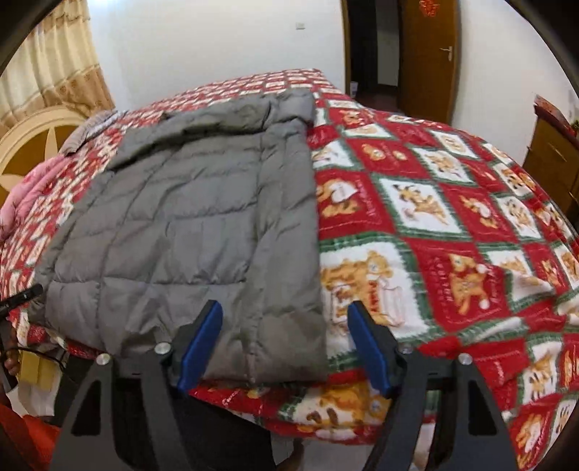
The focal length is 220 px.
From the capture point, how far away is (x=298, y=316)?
0.123 meters

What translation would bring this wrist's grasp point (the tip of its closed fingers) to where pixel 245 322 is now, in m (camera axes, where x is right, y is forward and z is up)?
(-0.026, 0.009, -0.010)

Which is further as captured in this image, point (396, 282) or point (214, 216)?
point (214, 216)

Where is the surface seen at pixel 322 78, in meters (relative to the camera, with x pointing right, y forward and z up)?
(0.181, 0.792, 0.782)

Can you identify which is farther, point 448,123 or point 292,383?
point 448,123

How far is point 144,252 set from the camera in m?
0.191

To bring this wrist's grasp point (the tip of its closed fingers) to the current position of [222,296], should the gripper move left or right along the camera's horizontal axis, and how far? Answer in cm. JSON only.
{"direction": "left", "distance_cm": 4.8}

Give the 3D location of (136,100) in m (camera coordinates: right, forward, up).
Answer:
(-1.514, 1.562, 1.549)

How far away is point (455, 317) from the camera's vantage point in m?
0.109

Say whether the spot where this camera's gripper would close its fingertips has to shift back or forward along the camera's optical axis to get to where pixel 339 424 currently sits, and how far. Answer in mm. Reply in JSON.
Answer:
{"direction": "back", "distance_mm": 34}

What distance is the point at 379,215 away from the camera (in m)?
0.173

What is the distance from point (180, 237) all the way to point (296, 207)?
0.367 feet

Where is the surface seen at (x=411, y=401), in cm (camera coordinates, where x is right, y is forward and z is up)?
(3.8, 4.7, -4.4)

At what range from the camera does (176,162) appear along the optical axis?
0.935ft

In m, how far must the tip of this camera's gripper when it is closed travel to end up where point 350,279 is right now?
0.048

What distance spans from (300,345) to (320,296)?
32 mm

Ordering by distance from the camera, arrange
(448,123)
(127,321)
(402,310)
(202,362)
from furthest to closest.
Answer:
(448,123) → (127,321) → (402,310) → (202,362)

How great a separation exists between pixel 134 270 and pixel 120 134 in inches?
37.17

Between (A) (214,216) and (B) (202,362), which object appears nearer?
(B) (202,362)

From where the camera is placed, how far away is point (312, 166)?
21.6cm

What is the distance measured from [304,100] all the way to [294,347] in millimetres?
393

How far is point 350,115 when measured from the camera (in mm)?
391

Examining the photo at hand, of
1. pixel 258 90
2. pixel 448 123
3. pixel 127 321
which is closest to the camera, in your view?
pixel 127 321

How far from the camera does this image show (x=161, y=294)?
16.9 cm

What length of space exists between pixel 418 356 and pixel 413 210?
153 millimetres

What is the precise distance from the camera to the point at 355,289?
13.6 cm

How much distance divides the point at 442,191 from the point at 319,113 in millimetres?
320
